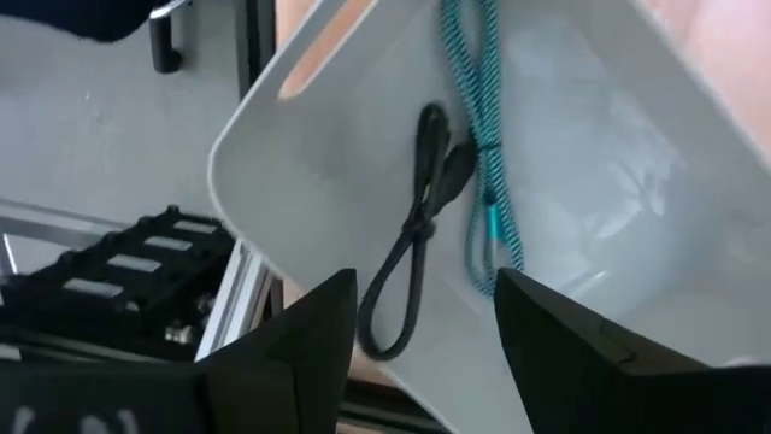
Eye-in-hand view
gap between jaw tips and the white plastic bin at (x=641, y=182), in millimeters? Number only. Answer: 128
